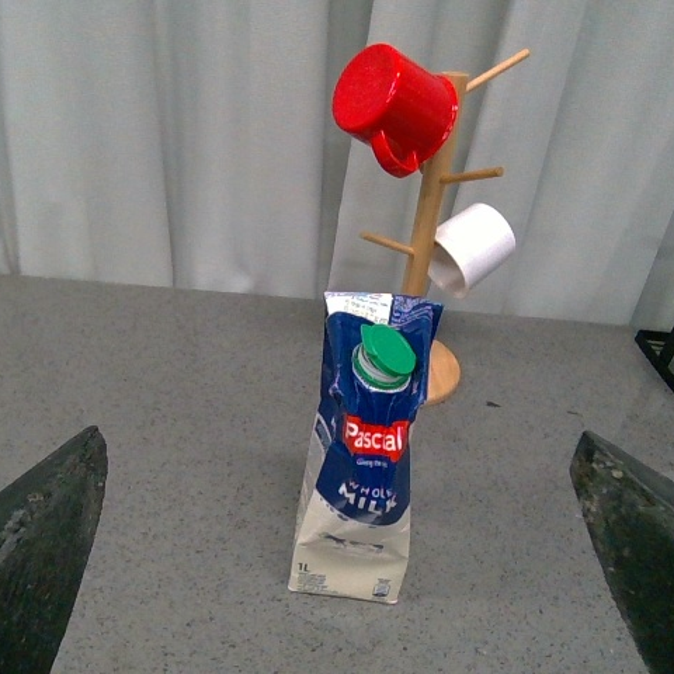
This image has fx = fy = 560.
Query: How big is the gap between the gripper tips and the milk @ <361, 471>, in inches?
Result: 7.4 in
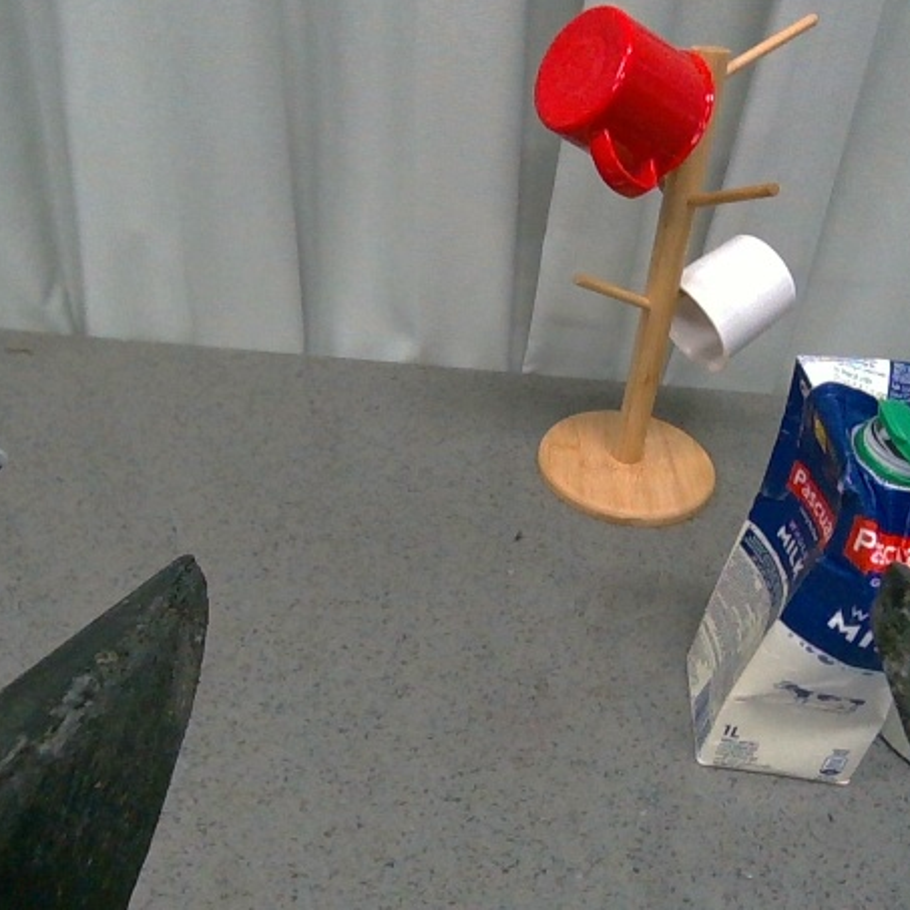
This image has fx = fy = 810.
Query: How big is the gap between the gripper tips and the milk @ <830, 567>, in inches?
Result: 9.8 in
